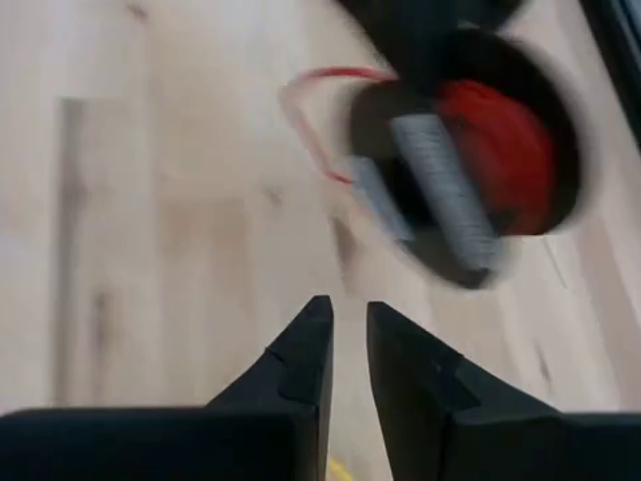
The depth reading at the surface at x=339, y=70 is 259 mm.
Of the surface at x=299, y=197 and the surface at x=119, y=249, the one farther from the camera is the surface at x=299, y=197.
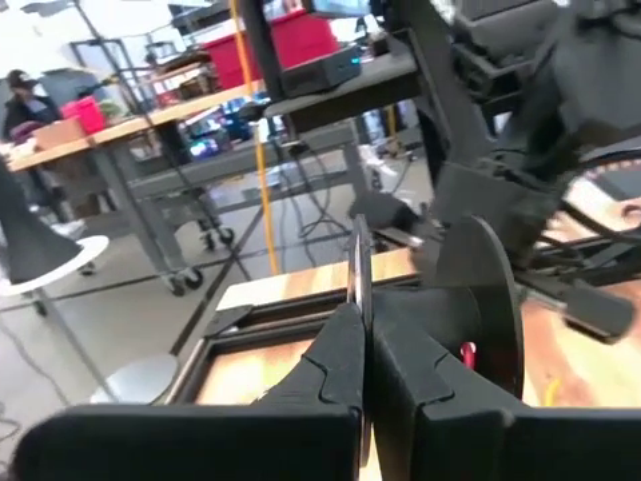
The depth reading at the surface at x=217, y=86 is 2106 mm.
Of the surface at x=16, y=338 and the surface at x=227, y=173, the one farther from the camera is the surface at x=16, y=338.
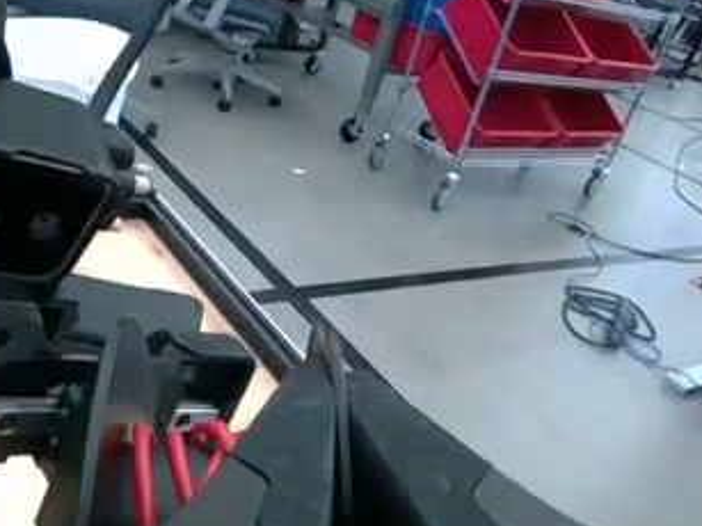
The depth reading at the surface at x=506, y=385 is 2149 mm.
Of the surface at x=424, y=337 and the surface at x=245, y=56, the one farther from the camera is the surface at x=245, y=56.
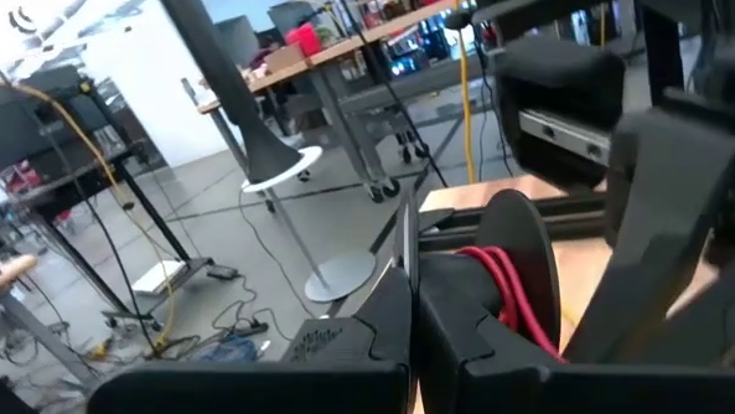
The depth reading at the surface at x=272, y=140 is 1738 mm.
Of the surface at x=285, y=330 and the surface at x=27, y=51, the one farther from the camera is the surface at x=27, y=51.
